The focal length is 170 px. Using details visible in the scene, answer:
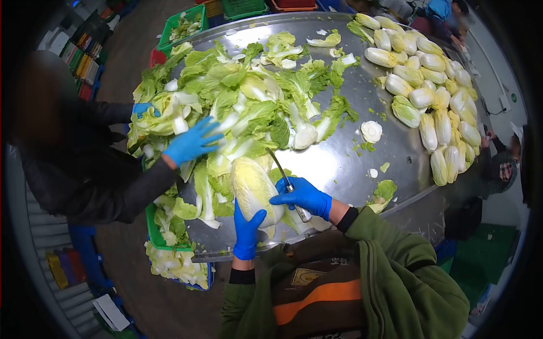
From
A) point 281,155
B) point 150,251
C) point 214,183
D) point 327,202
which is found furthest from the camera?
point 150,251

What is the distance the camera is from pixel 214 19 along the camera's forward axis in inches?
56.10

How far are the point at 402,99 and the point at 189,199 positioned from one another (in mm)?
1015

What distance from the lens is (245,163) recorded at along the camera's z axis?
1.247 feet

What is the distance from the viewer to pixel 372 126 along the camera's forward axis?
616mm

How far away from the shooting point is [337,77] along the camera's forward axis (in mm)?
653

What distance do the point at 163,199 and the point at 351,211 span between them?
91.9 centimetres

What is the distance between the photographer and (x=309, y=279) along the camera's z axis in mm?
280

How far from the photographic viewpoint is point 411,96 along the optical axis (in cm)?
55.6

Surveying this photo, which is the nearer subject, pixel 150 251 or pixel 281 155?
pixel 281 155

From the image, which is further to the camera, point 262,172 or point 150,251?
point 150,251

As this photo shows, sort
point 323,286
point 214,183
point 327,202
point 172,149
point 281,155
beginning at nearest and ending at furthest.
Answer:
point 323,286 → point 327,202 → point 172,149 → point 214,183 → point 281,155

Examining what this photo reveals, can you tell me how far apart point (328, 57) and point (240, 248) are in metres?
0.87

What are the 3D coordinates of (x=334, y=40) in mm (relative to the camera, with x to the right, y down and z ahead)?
(315, -607, 647)

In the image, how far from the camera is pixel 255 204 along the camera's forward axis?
1.186 ft

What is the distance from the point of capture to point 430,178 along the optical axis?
1.940 ft

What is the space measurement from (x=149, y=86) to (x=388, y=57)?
1.46 metres

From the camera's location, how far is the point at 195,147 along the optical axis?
1.644ft

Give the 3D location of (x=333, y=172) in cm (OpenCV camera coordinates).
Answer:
(23.4, 3.0, 61.3)

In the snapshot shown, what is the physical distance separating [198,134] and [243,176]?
251mm

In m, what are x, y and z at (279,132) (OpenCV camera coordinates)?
(0.031, -0.110, 0.597)

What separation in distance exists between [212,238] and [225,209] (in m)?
0.13

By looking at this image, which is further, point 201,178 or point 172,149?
point 201,178
